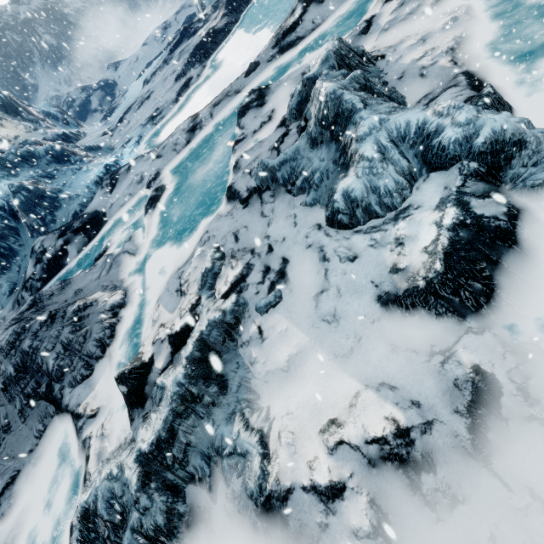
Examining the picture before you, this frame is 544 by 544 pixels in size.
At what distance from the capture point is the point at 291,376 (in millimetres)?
3656

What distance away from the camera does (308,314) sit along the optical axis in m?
3.96

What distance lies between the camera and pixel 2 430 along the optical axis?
673 centimetres

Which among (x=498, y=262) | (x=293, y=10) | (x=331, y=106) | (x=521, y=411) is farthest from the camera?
(x=293, y=10)

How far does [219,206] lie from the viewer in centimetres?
761

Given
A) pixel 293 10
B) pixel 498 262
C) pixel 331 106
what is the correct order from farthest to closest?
pixel 293 10 > pixel 331 106 > pixel 498 262

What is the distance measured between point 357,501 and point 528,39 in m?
7.34

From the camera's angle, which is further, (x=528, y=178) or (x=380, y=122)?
(x=380, y=122)

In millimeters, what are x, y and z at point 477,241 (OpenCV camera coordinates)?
(2243, -330, 2973)

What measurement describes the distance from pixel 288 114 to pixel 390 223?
405cm

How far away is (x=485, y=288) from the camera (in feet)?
9.20

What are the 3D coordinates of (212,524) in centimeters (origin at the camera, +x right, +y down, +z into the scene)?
(-74, 312, 337)

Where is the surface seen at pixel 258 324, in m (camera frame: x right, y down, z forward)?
(-0.21, 0.83, 4.30)

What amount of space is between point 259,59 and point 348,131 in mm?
9596

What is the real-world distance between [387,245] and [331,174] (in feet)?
6.19

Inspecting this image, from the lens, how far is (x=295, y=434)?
10.5 feet

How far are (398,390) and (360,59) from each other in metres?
6.43

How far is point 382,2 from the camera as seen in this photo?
7402mm

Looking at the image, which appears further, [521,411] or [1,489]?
[1,489]

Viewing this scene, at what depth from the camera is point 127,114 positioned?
2541cm

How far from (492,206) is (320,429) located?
10.5 ft

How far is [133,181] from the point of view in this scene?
12695mm

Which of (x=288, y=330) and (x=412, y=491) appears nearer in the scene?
(x=412, y=491)
